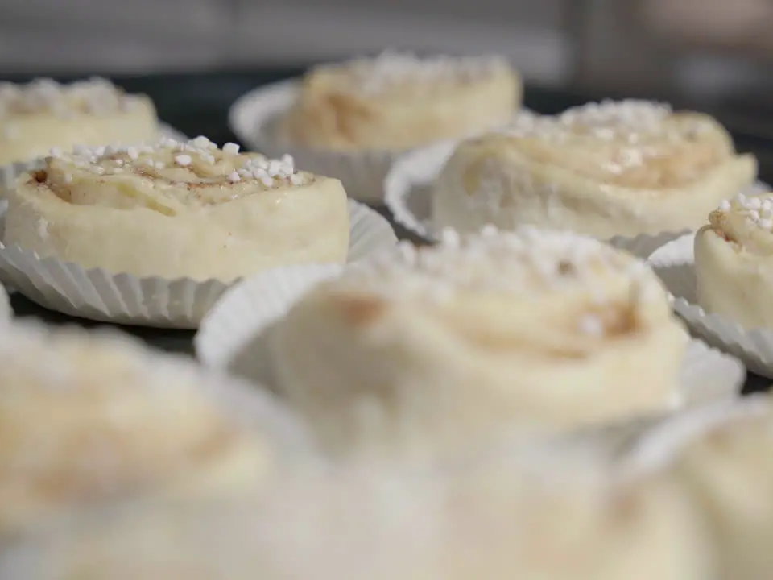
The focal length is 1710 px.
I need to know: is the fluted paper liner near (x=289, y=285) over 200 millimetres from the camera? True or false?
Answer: true
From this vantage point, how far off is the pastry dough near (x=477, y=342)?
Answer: 307 millimetres
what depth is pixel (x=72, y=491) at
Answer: 251 millimetres
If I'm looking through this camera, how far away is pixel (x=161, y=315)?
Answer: 391 millimetres
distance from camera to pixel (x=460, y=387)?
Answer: 300 millimetres
